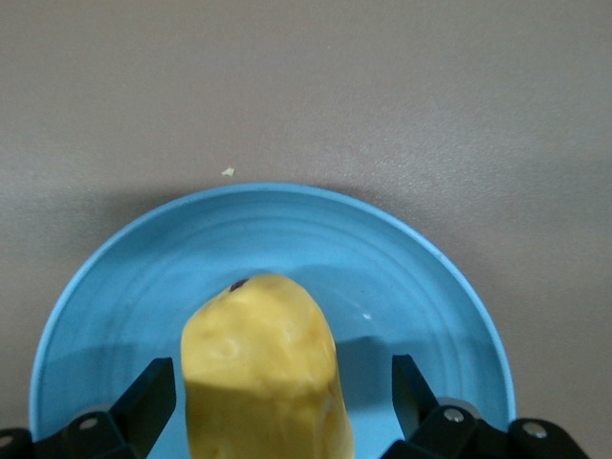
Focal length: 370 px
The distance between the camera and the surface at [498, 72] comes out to 0.158 metres.
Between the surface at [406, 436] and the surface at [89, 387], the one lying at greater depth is the surface at [89, 387].
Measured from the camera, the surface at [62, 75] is 0.164 metres away.
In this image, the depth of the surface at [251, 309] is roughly 0.134 metres.
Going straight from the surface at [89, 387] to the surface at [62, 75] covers 0.139 metres.
